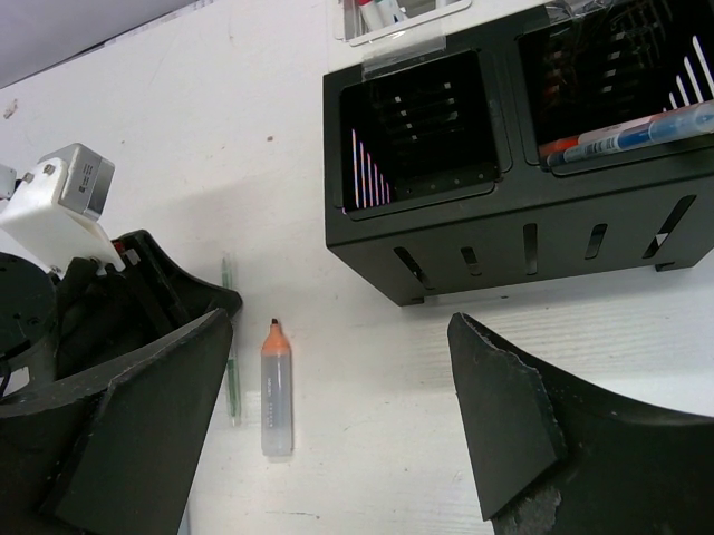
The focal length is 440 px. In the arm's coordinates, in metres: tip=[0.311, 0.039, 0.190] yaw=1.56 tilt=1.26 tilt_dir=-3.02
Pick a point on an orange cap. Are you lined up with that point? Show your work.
Orange cap: pixel (276, 344)
Going straight down, the gripper lands at: (442, 379)
Offset right in the image ≈ -0.126 m
Offset up in the image ≈ 0.030 m
Image right, in the arm's axes = (cos(yaw), sin(yaw)) = (cos(1.56), sin(1.56)) = (0.011, 1.000)
Image up, in the arm's axes = (-sin(yaw), cos(yaw)) = (-1.000, 0.011)
Move = offset right · image right + offset up · image up = -0.126 · (0.011, 1.000) + 0.030 · (-1.000, 0.011) = (-0.031, -0.126) m
Goal = tip + move = (0.311, 0.039) + (-0.031, -0.126) = (0.280, -0.087) m
Length of the move = √((-0.031)² + (-0.126)²) = 0.130 m
Lined up (within 0.02 m)? 0.130 ≥ 0.02, so no
